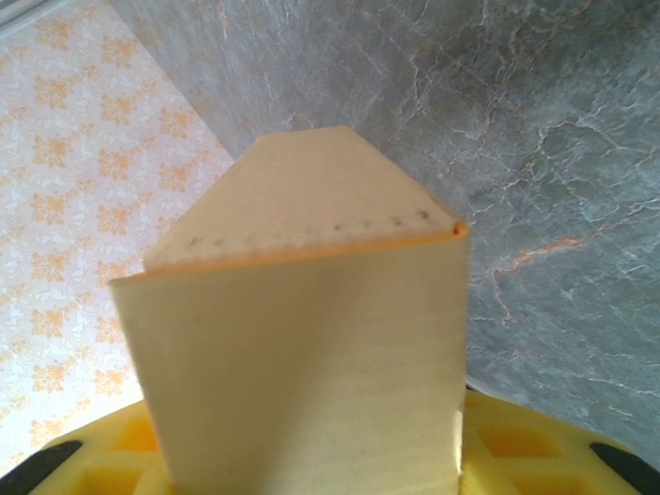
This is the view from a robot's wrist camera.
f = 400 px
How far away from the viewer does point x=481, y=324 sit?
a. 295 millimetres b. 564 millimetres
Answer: a.
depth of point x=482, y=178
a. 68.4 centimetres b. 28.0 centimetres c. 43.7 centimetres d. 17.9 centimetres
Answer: d.
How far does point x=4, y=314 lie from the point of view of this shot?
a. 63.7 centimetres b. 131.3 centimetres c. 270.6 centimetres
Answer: a.
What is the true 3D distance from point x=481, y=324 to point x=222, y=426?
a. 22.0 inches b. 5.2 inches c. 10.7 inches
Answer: c.
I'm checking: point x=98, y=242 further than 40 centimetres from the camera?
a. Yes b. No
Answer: a.
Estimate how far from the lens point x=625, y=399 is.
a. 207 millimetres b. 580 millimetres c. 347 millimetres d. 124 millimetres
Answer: a.
